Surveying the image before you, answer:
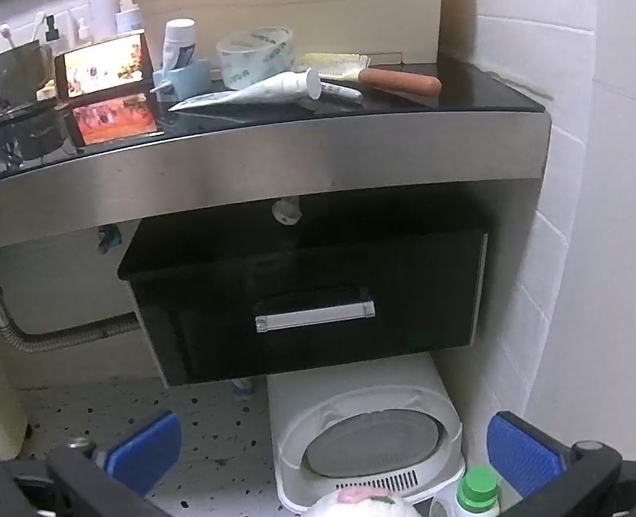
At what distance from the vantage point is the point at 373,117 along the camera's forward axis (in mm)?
401

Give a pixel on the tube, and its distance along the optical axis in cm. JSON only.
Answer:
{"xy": [267, 87], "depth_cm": 41.9}

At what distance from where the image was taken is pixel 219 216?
2.040ft

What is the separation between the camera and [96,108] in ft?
1.808

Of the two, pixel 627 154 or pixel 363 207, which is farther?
pixel 363 207

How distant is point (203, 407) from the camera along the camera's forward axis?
3.624 feet

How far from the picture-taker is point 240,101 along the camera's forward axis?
0.434 meters

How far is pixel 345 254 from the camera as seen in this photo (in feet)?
1.822

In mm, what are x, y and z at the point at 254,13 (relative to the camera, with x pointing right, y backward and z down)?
(-79, -522, -302)

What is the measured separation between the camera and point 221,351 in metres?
0.606

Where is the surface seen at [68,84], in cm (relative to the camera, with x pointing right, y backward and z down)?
(-37.3, -60.7, -26.7)

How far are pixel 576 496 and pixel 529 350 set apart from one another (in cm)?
50.0

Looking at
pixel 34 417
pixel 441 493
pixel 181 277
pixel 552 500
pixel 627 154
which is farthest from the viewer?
pixel 34 417

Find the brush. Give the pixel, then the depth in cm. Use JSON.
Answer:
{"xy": [387, 81], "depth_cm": 43.5}

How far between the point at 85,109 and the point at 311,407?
1.753 ft

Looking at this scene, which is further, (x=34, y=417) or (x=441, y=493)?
(x=34, y=417)

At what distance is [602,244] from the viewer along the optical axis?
0.357 m

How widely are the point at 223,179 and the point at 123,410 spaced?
0.930 meters

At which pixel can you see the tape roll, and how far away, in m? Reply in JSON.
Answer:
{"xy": [254, 56], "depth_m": 0.448}

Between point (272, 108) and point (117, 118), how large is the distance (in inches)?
7.36
